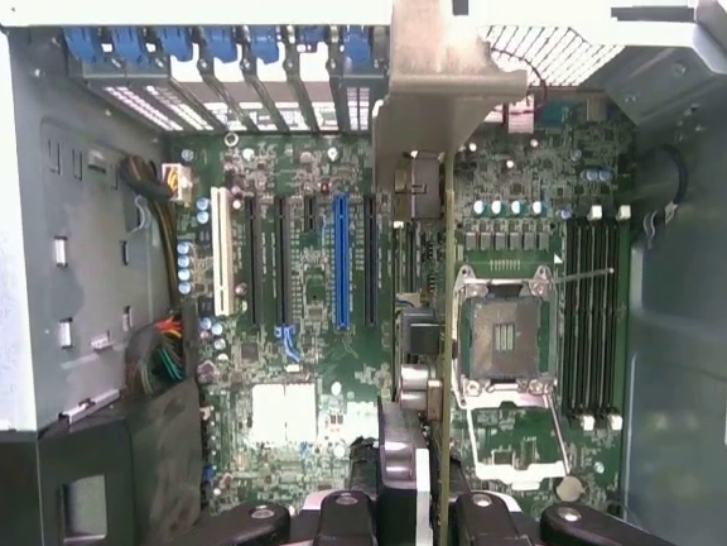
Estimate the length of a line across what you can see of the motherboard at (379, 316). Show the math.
Physical span ~ 30.4 cm
Opposite edges: (198, 324), (625, 306)
Span in pixels = sqrt((625 - 198)**2 + (324 - 306)**2) = 427 px
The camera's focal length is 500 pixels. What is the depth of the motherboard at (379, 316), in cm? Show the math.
Depth = focal length * physical span / span in pixels = 500 * 30.4 / 427 = 35.6 cm
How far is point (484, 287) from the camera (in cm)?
35.0
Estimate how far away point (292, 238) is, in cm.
34.6
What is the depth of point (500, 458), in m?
0.364
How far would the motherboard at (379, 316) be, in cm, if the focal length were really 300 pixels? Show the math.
Depth = focal length * physical span / span in pixels = 300 * 30.4 / 427 = 21.4 cm
